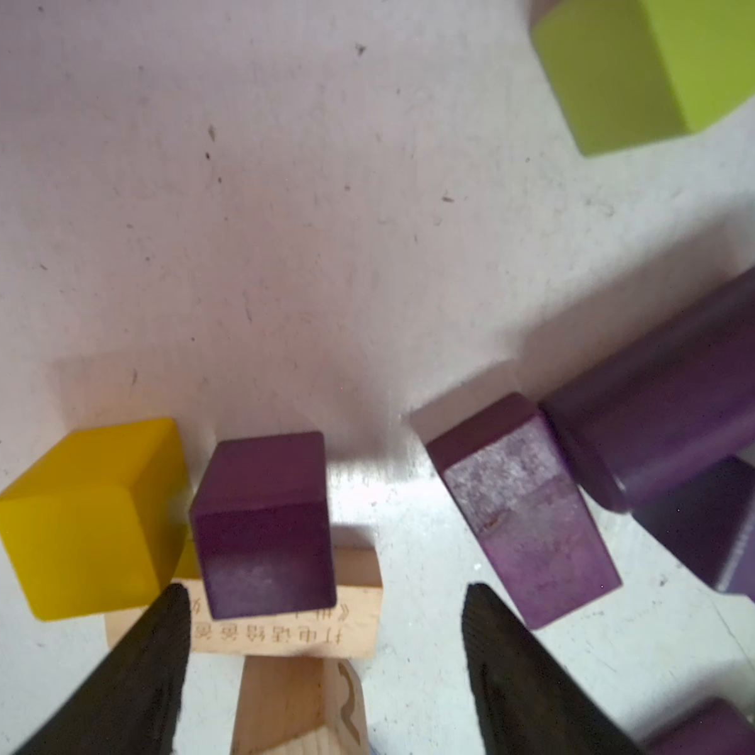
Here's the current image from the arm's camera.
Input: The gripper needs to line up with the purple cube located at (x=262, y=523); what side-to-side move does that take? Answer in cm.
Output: 1.3 cm to the left
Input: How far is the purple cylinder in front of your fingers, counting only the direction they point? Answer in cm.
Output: 1.5 cm
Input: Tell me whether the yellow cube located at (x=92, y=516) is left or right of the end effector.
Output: Left
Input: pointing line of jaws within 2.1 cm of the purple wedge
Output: No
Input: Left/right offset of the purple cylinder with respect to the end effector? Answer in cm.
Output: 8.1 cm to the right
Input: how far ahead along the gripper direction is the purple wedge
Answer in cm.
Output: 1.8 cm
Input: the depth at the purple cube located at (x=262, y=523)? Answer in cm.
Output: 8.8 cm
